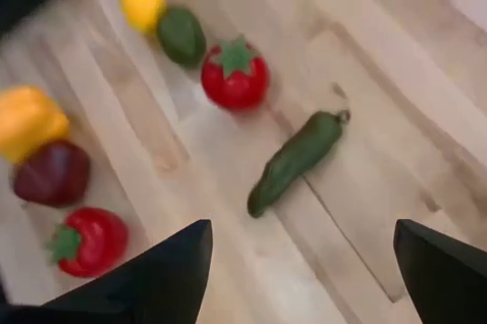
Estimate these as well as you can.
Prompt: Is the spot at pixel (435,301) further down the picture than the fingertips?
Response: Yep.

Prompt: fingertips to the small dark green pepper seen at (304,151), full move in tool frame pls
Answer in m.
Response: 0.011 metres to the right, then 0.027 metres down, then 0.204 metres forward.

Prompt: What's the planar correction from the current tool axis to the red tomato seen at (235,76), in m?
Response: 0.051 metres to the left, then 0.038 metres up.

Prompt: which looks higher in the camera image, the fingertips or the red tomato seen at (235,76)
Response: The red tomato seen at (235,76).

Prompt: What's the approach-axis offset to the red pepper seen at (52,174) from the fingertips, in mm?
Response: 228 millimetres.

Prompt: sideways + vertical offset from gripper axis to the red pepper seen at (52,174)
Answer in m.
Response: 0.248 metres to the left, then 0.058 metres down.

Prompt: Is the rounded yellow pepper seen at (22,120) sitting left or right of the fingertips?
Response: Left.

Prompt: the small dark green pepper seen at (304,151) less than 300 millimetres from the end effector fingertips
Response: Yep.

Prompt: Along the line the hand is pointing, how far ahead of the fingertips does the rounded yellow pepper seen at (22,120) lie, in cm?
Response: 25.9 centimetres.

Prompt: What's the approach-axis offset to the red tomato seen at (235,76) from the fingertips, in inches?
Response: 8.8 inches.

